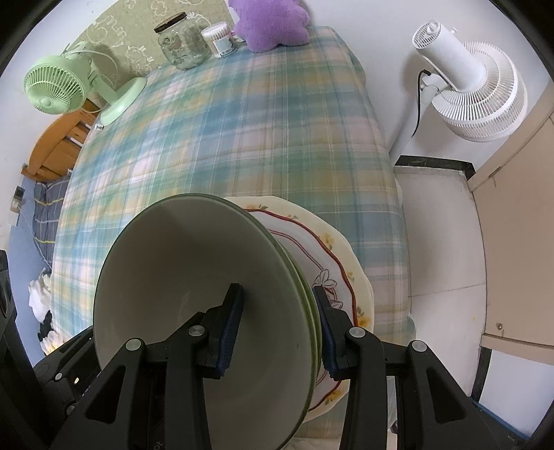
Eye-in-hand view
Of the spot at (275, 387) and the spot at (302, 89), which sits deeper in the scene?
[a] the spot at (302, 89) [b] the spot at (275, 387)
-> [a]
Along the viewing direction, how far away is the spot at (248, 192)?
[a] 22.5 centimeters [b] 48.2 centimeters
-> [a]
Can you estimate how far the spot at (427, 102) is from the spot at (248, 192)?
[a] 23.2 centimeters [b] 49.3 centimeters
-> [b]
In this picture, how far from the camera is the spot at (336, 303)?
[a] 3.5 centimeters [b] 13.7 centimeters [c] 27.0 centimeters [d] 7.0 centimeters
-> [b]
Compare the depth of the spot at (427, 102) and the spot at (413, 263). Which is farther?
[a] the spot at (427, 102) [b] the spot at (413, 263)
-> [b]
Guess how far the spot at (396, 167) is from the lens.
[a] 38.1 centimeters [b] 92.0 centimeters [c] 59.2 centimeters [d] 143.0 centimeters
-> [b]
